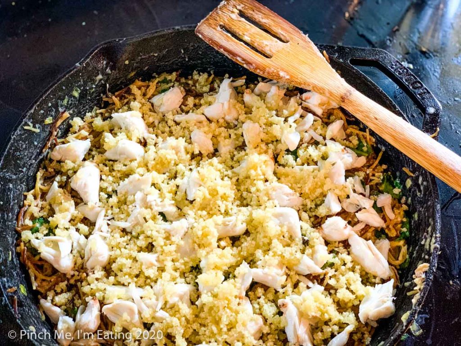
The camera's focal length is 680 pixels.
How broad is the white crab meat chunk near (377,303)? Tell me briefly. roughly 22 millimeters
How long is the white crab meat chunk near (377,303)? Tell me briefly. 36 millimeters end to end.
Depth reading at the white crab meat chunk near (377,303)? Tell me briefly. Looks like 466 millimeters.
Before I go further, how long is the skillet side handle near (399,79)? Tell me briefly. Approximately 97 millimeters.
